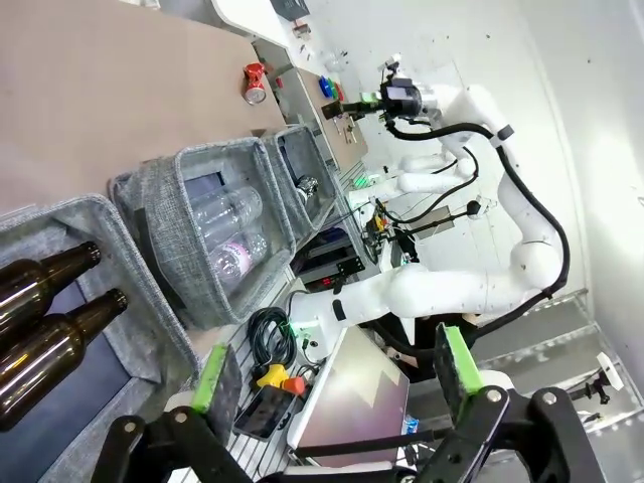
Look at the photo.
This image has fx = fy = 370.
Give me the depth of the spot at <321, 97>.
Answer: about 196.8 cm
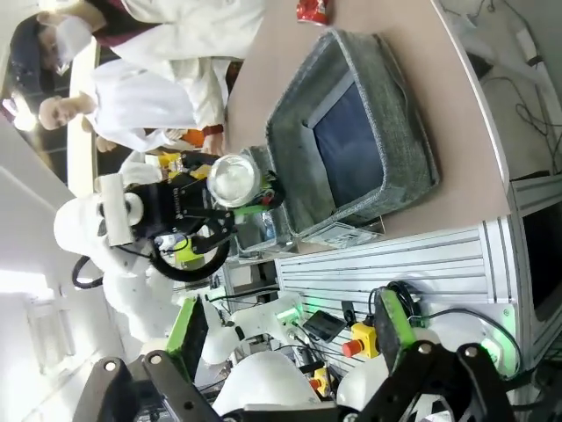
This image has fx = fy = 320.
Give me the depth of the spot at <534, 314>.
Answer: about 37.5 cm
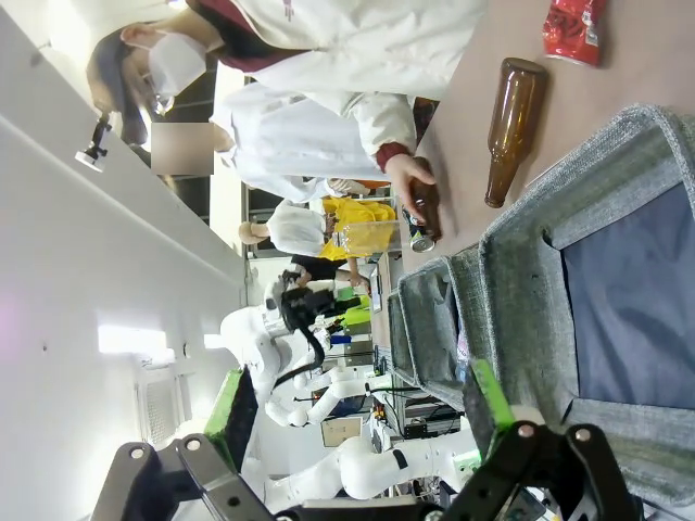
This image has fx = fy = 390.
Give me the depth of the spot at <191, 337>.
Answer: about 361.2 cm
